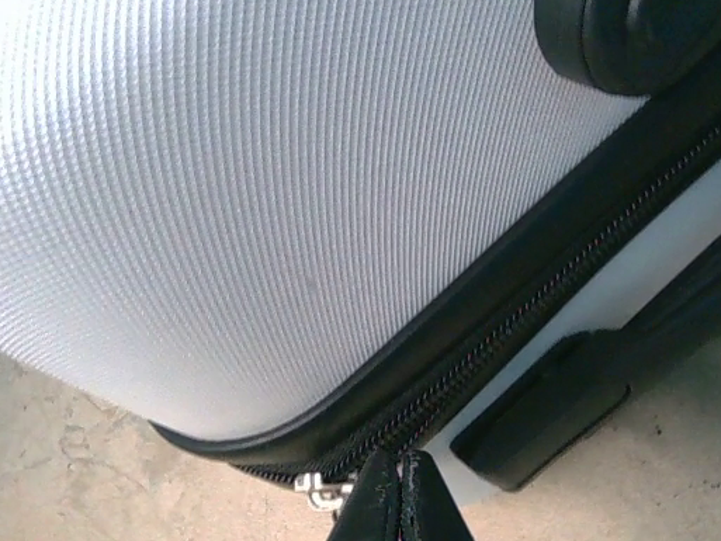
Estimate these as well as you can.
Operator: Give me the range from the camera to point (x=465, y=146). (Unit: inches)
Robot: approx. 3.6 in
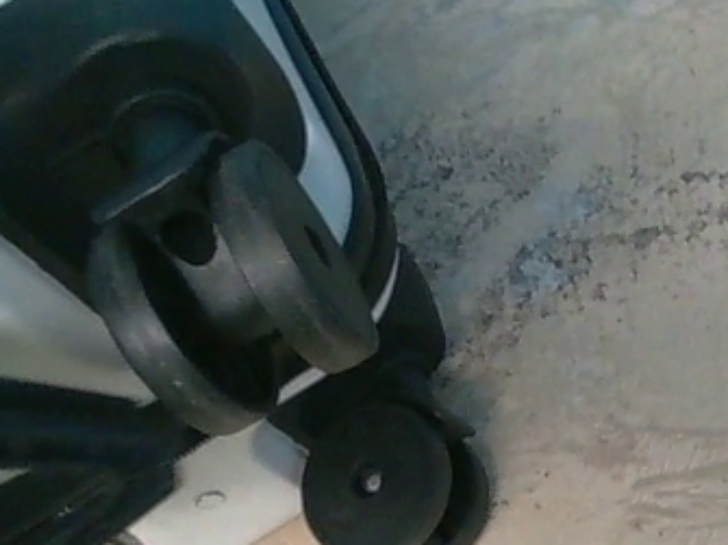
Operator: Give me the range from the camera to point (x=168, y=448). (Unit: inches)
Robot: approx. 7.4 in
